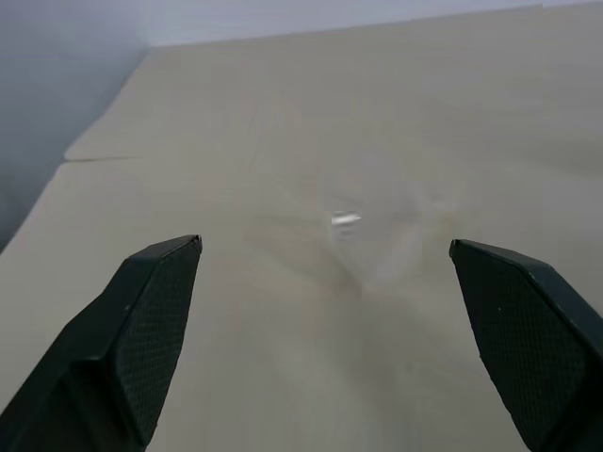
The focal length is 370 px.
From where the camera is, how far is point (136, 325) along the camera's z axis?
0.206 ft

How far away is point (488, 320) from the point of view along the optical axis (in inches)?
3.26

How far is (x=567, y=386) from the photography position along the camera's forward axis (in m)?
0.060

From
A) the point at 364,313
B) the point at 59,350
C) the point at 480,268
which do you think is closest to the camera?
the point at 59,350

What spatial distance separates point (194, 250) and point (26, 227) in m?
0.237

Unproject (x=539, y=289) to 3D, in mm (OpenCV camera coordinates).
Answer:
(44, 11, 67)

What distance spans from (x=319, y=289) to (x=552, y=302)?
130 millimetres

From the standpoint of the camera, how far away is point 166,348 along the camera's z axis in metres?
0.075

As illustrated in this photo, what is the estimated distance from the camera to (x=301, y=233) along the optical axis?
0.220 meters

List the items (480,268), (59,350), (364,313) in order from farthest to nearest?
(364,313)
(480,268)
(59,350)

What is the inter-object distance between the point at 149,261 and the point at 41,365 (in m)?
0.025

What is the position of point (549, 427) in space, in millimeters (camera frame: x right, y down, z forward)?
(43, 35, 64)

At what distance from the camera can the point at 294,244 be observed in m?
0.214

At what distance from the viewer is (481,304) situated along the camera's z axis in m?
0.086

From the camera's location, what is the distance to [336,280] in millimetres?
190

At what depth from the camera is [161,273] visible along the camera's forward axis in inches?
2.88

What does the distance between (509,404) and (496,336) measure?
0.013 metres

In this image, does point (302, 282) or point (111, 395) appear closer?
point (111, 395)

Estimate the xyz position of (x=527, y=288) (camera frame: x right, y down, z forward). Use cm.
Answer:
(4.3, 1.2, 7.0)

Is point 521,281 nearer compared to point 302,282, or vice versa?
point 521,281

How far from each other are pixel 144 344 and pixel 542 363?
0.071 meters
